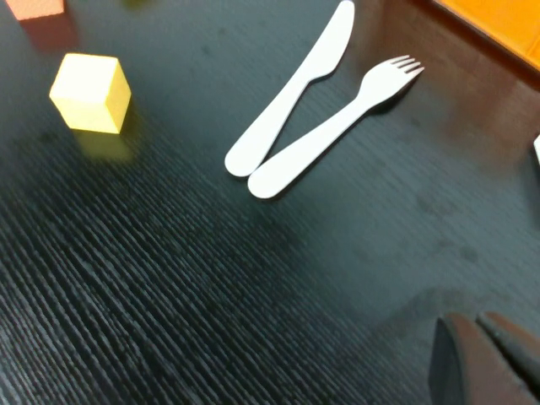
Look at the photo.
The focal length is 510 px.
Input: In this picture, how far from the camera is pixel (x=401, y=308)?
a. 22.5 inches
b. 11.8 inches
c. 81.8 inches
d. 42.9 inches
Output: b. 11.8 inches
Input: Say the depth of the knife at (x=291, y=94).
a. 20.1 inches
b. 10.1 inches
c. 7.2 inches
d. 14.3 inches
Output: d. 14.3 inches
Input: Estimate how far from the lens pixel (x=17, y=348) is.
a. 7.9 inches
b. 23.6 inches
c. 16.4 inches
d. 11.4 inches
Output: d. 11.4 inches
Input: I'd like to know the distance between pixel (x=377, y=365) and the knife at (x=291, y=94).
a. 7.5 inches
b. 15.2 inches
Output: a. 7.5 inches
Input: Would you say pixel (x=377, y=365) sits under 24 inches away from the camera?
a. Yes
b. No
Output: a. Yes
